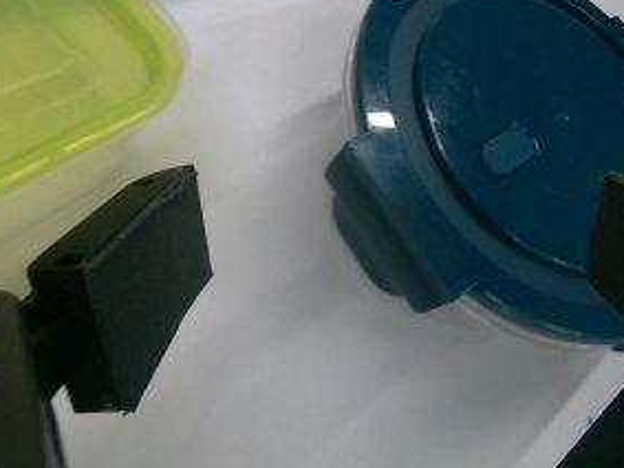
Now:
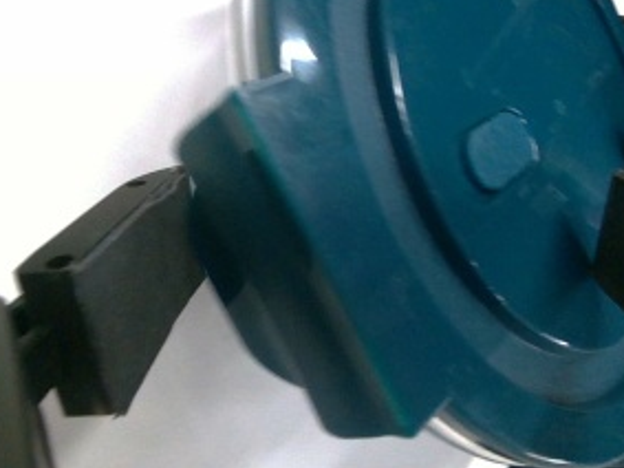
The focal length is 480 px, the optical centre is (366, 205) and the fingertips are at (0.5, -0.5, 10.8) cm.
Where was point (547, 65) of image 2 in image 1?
[556, 91]
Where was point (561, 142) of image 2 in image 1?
[564, 140]
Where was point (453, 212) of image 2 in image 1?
[475, 190]
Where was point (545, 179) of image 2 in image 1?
[550, 165]
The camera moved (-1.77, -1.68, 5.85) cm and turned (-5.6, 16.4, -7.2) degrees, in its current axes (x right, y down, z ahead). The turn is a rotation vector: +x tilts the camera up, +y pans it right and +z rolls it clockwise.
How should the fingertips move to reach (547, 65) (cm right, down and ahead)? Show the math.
In image 1: (556, 91)
Lens distortion: small
Without the rotation = (556, 91) rotated by (5.6, -16.4, 7.2) degrees = (427, 66)
Shift in x = 427 - 547 = -120 px
Pixels from centre = 427 - 366 = 61 px
Depth = (focal length * move right - pixels from centre * move ahead) / shift = (480 * (-1.77) - 61 * 5.85) / (-120) = (-849.6 - 356.85) / (-120) = -1206.45 / (-120) = 10.1 cm
Right of the camera = (x - centre x) * depth / focal length = (547 - 366) * 10.1 / 480 = 3.8 cm
Down from the camera = (y - centre y) * depth / focal length = (65 - 205) * 10.1 / 480 = -2.9 cm
Offset = (right, down, depth) - fingertips = (3.8, -2.9, 10.1) - (0.5, -0.5, 10.8) = (3.3, -2.4, -0.7) cm
Between the fingers? no
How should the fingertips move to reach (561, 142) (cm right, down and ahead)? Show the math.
In image 1: (564, 140)
Lens distortion: small
Without the rotation = (564, 140) rotated by (5.6, -16.4, 7.2) degrees = (427, 114)
Shift in x = 427 - 561 = -134 px
Pixels from centre = 427 - 366 = 61 px
Depth = (focal length * move right - pixels from centre * move ahead) / shift = (480 * (-1.77) - 61 * 5.85) / (-134) = (-849.6 - 356.85) / (-134) = -1206.45 / (-134) = 9.0 cm
Right of the camera = (x - centre x) * depth / focal length = (561 - 366) * 9.0 / 480 = 3.7 cm
Down from the camera = (y - centre y) * depth / focal length = (142 - 205) * 9.0 / 480 = -1.2 cm
Offset = (right, down, depth) - fingertips = (3.7, -1.2, 9.0) - (0.5, -0.5, 10.8) = (3.2, -0.7, -1.8) cm
Between the fingers? maybe
